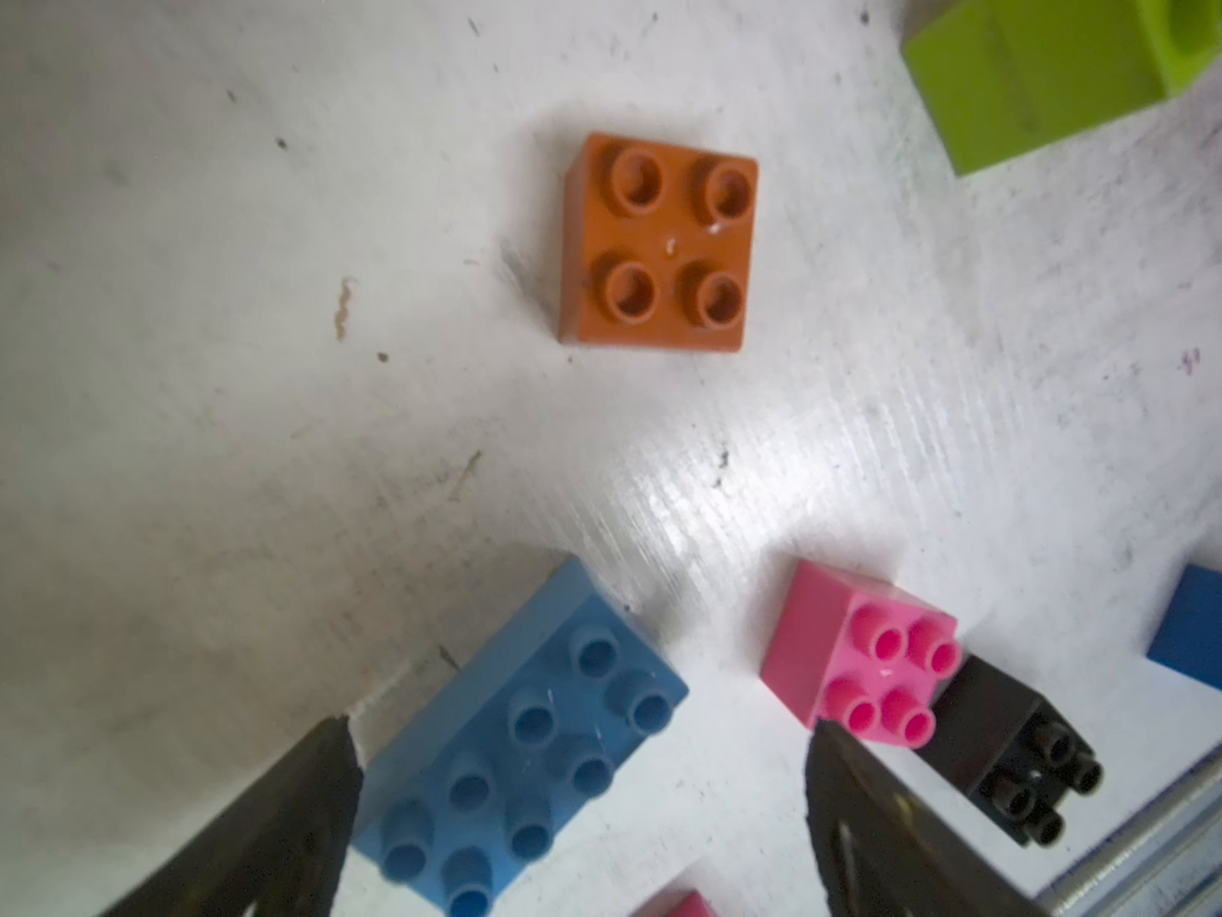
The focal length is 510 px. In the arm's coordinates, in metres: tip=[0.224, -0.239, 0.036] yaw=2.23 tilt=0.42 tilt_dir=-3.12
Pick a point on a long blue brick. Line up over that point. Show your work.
Long blue brick: at (526, 747)
Where the gripper would land: (575, 734)
Gap right in the picture ≈ -0.010 m
Gap up in the picture ≈ 0.002 m
Picture right, in the arm's axes = (cos(yaw), sin(yaw)) = (cos(2.23), sin(2.23)) = (-0.612, 0.790)
Picture up, in the arm's axes = (-sin(yaw), cos(yaw)) = (-0.790, -0.612)
Move = gap right × picture right + gap up × picture up = -0.010 × (-0.612, 0.790) + 0.002 × (-0.790, -0.612) = (0.005, -0.009) m
New position = tip + move = (0.224, -0.239) + (0.005, -0.009) = (0.229, -0.248) m
Distance to move = √(0.005² + (-0.009)²) = 0.010 m
Lined up already (within 0.02 m)? 0.010 < 0.02, so yes
